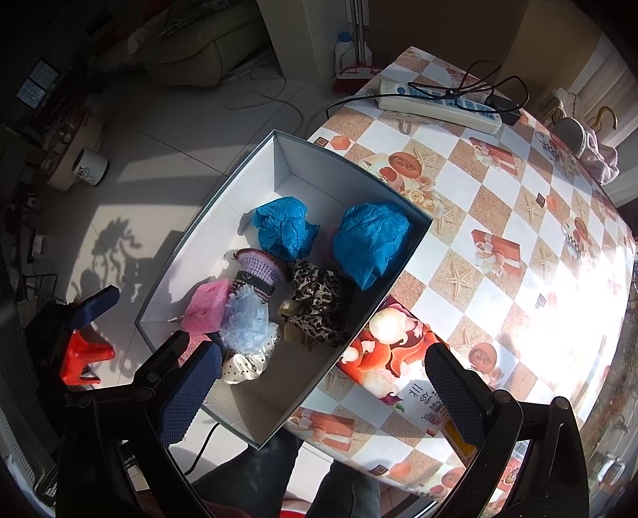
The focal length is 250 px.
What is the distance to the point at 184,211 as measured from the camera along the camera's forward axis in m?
1.012

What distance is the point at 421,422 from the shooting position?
21.7cm

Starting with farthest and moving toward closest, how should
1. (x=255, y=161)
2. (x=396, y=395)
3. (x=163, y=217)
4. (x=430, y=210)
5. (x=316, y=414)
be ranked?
(x=163, y=217), (x=430, y=210), (x=316, y=414), (x=255, y=161), (x=396, y=395)

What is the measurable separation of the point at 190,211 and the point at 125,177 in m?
0.754

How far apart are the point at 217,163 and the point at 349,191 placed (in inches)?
39.54

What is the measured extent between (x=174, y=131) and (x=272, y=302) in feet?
4.806

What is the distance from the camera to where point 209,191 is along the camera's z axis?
1005 millimetres

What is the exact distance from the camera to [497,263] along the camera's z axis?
29.0 cm

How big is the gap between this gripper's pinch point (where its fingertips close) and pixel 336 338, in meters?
0.100

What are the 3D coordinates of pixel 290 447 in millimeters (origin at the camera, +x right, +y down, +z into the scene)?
(-70, 395, 452)

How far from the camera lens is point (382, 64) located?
2.673 ft

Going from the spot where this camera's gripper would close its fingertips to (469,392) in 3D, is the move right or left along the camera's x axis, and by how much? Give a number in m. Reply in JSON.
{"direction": "right", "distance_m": 0.053}

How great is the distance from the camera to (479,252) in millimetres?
296

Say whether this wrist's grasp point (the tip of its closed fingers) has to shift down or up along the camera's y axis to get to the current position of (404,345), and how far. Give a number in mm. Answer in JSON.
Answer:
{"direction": "down", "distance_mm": 37}

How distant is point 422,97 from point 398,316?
0.329m

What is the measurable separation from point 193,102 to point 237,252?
153.4 cm

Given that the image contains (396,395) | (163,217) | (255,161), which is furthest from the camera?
(163,217)

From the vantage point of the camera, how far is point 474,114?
29.4 cm

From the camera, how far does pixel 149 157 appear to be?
112.2cm

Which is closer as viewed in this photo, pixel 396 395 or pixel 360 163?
pixel 396 395

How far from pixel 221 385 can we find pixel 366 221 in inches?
10.11

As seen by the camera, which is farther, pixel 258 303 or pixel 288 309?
pixel 288 309

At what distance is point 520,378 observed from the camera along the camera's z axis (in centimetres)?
25.8

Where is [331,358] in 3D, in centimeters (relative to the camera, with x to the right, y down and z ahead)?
(1.0, 9.1, 24.7)

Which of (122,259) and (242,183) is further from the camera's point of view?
(122,259)

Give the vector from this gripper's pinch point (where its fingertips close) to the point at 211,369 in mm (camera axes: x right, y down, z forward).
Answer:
(-52, 9, -29)

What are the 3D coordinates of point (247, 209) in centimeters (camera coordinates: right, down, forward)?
(-10.0, -8.5, 31.3)
